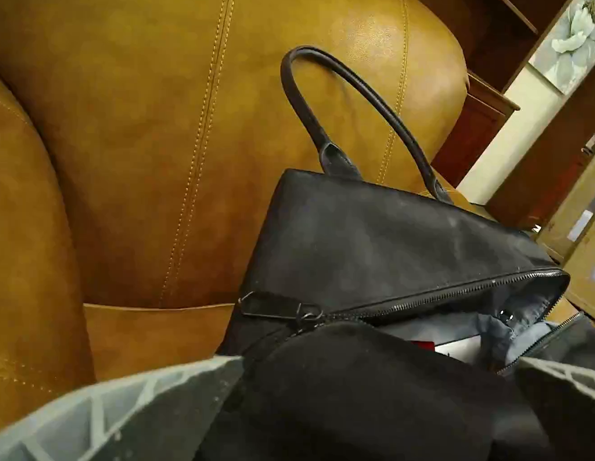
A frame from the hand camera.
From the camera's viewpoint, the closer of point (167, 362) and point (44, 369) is point (44, 369).
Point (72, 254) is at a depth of 39.9 centimeters.
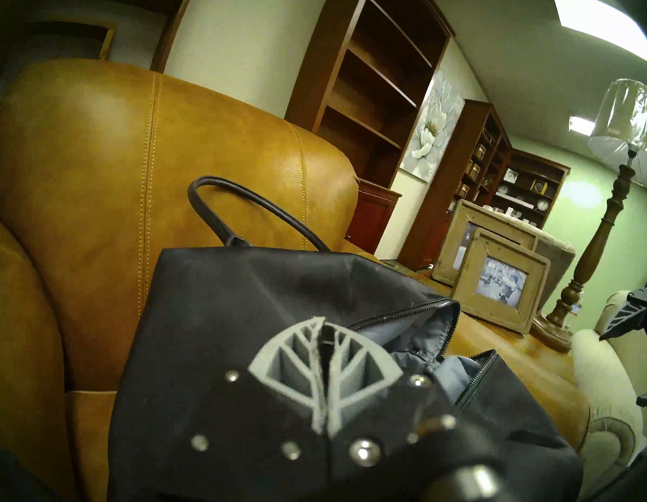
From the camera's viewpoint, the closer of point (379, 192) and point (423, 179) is point (379, 192).
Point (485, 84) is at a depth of 273.8 centimeters.
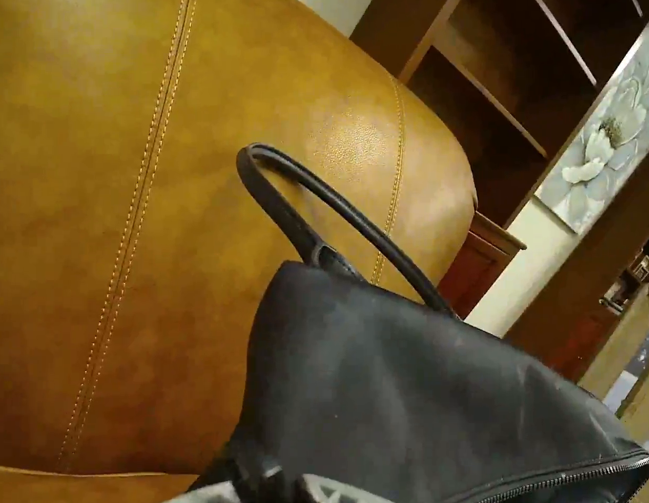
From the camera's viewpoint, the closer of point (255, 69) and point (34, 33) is point (34, 33).
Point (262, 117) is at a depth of 47.2 centimeters.
